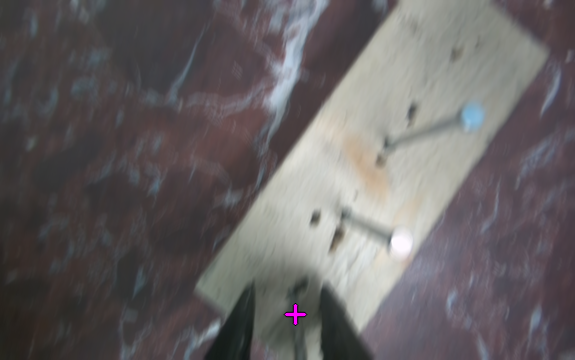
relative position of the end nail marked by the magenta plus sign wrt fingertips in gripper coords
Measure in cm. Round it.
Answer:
To get to the end nail marked by the magenta plus sign: 0 cm right, 0 cm down and 1 cm back.
